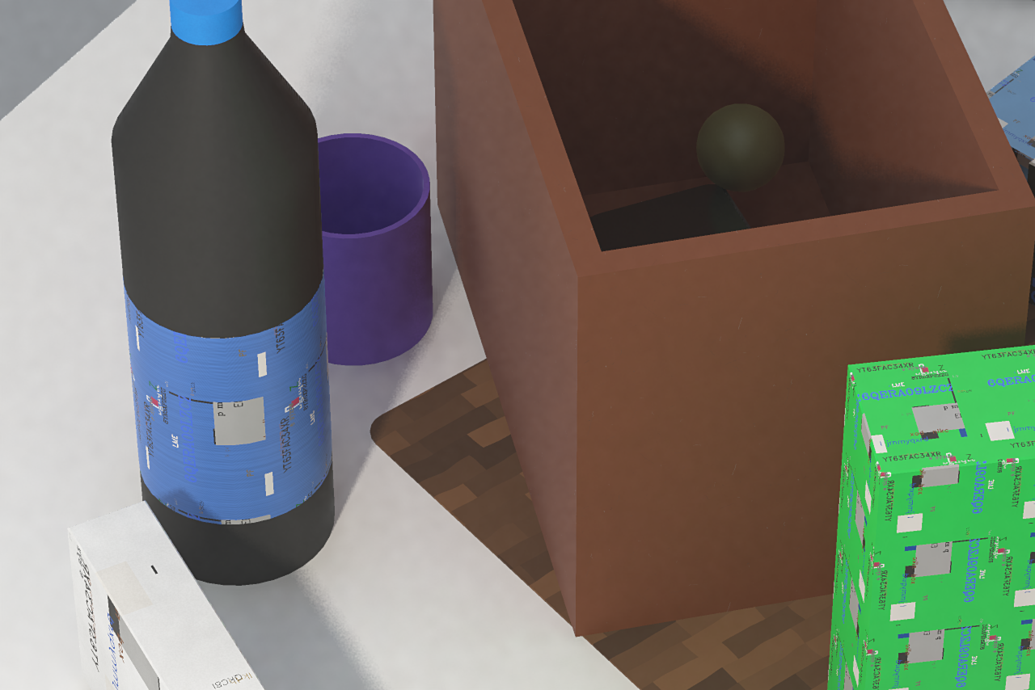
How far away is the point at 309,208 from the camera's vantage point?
194.8 cm

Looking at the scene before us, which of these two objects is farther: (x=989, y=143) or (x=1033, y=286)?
(x=1033, y=286)

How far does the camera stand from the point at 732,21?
2.202 meters

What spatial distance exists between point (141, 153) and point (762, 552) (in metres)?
0.340

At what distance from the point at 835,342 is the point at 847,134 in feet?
0.832

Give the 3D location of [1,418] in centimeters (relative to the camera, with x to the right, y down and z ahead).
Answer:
(-24.4, 3.5, 215.1)

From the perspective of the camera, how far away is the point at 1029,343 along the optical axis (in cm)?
218.3

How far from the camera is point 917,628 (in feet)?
6.197

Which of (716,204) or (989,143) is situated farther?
(716,204)

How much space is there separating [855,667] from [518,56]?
30.7 cm

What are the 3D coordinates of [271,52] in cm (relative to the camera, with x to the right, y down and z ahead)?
(-12.7, -15.1, 234.5)

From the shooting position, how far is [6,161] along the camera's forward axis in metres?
2.285

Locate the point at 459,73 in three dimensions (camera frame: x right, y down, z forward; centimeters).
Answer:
(-2.7, -12.7, 212.2)

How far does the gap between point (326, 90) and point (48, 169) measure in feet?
0.492

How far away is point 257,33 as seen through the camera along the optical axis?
7.733 feet

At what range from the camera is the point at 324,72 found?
2.334 metres

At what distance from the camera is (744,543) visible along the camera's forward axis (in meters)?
2.028

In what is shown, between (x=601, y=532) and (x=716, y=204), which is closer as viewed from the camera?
(x=601, y=532)

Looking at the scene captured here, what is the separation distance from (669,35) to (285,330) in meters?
0.317

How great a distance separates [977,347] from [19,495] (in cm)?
45.7

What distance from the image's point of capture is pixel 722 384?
1.957 metres
